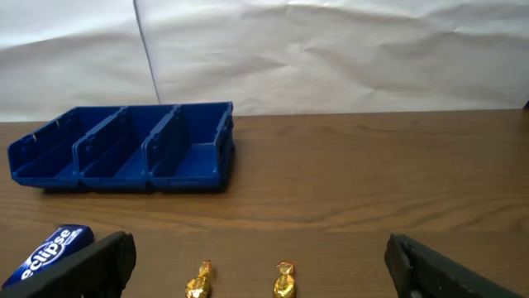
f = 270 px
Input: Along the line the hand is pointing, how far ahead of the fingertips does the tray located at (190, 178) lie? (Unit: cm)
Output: 23.1 cm
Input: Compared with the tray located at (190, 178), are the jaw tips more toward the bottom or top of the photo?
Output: bottom
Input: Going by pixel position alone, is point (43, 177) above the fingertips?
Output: yes
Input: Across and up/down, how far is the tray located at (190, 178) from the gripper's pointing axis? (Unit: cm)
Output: 10.3 cm to the left; 13.2 cm down
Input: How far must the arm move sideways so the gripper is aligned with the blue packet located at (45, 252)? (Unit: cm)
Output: 22.7 cm to the left
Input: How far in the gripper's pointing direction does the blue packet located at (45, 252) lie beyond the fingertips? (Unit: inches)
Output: 4.6 in
